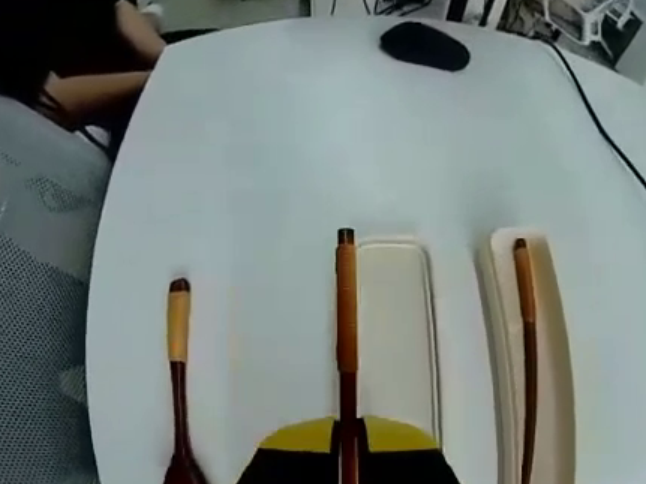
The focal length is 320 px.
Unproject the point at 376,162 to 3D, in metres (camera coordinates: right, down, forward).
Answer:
(0.042, -0.063, 0.241)

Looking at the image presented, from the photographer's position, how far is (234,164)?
0.25 m

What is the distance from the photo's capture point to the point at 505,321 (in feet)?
0.58

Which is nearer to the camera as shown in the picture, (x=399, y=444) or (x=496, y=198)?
(x=399, y=444)

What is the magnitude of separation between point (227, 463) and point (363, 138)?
260 millimetres

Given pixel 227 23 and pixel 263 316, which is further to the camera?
pixel 227 23

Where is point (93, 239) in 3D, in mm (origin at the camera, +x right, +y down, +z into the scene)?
(-233, -10, 261)

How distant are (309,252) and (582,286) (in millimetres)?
222

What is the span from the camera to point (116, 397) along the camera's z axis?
0.563 ft

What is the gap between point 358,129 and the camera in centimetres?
25.7

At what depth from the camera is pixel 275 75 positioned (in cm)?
29.5

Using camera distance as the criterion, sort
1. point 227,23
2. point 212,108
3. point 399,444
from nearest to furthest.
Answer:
point 399,444, point 212,108, point 227,23

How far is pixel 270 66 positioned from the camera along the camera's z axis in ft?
1.00

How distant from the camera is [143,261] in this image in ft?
0.70

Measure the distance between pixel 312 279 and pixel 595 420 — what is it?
25.2cm

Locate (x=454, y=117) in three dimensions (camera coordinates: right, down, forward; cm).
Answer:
(12.1, -12.0, 26.4)

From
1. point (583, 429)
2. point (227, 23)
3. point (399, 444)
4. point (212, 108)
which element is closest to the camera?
point (399, 444)

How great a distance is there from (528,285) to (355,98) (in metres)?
0.22

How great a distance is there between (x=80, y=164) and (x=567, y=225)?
1.551 ft

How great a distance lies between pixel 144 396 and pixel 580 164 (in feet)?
1.46

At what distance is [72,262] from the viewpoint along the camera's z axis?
0.767 ft

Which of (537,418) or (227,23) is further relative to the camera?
(227,23)

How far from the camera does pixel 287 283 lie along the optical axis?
20.3cm
